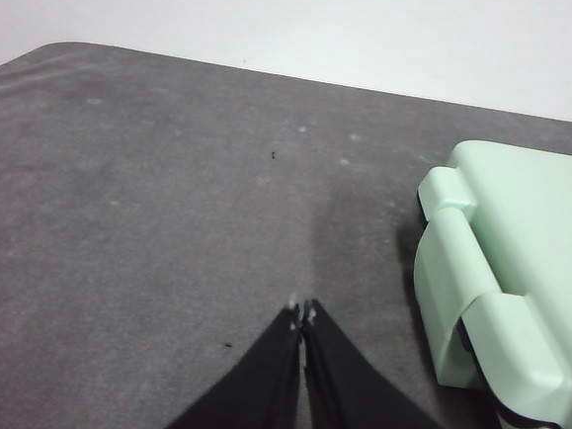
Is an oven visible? Nope.
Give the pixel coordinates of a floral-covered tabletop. There isn't a floral-covered tabletop in this view.
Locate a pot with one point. I can't see the pot here.
